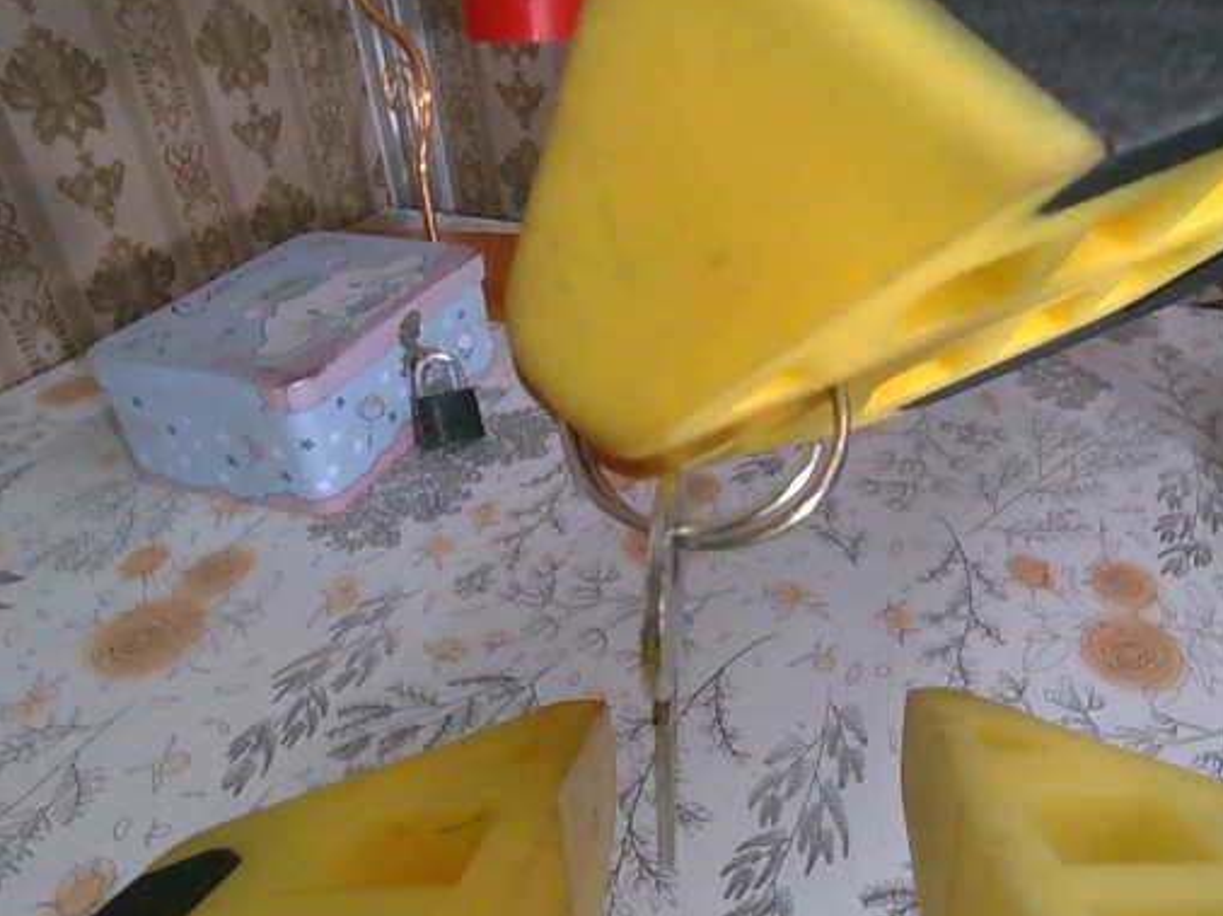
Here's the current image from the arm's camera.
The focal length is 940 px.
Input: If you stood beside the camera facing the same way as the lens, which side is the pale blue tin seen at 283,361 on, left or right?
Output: left
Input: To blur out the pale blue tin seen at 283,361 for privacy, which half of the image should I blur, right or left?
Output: left
